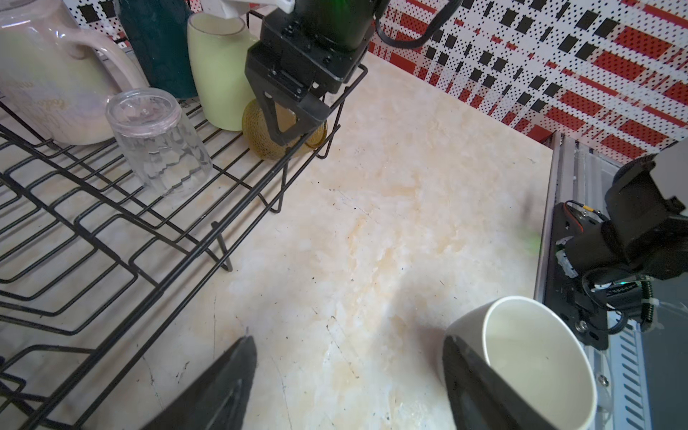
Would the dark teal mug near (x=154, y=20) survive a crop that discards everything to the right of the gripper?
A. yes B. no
A
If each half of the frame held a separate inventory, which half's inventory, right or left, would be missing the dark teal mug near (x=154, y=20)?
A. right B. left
A
